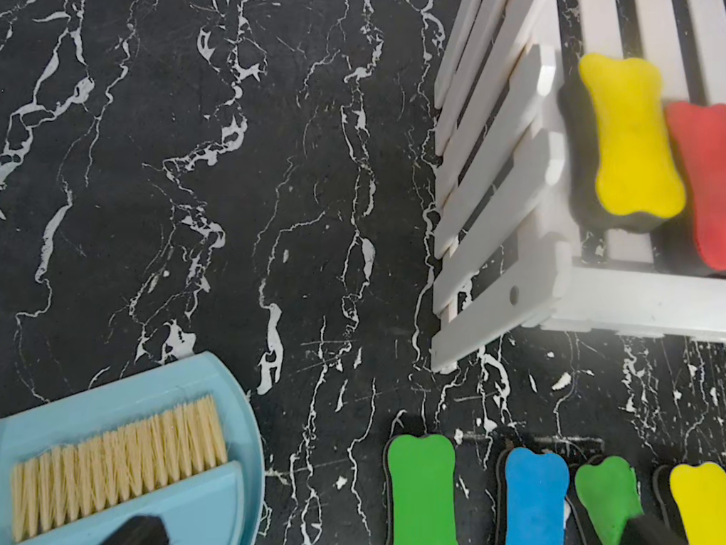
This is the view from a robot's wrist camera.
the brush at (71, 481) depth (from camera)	249 mm
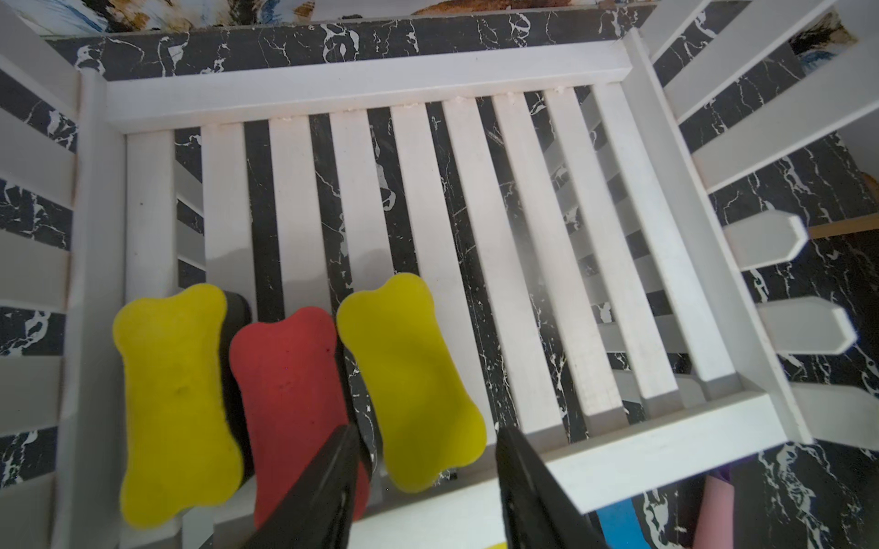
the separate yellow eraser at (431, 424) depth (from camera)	110 mm
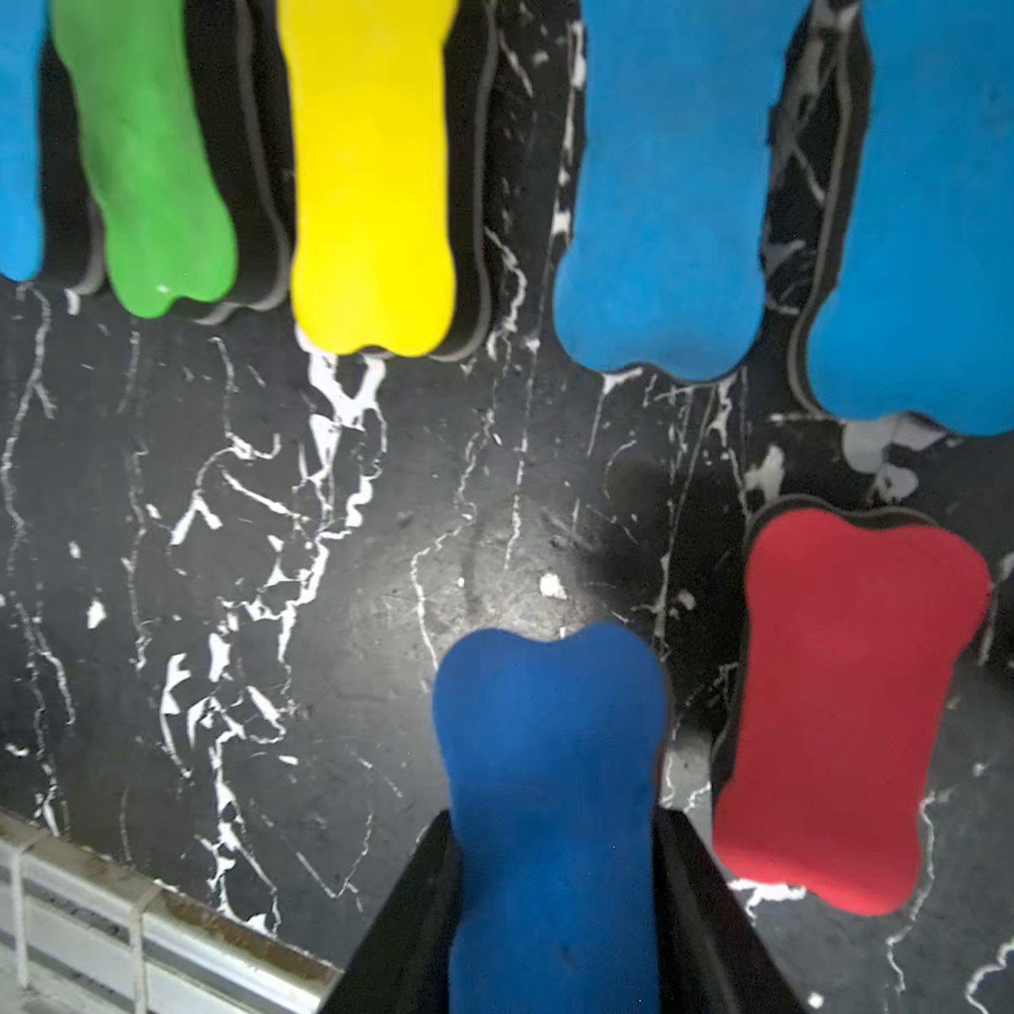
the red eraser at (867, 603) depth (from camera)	99 mm
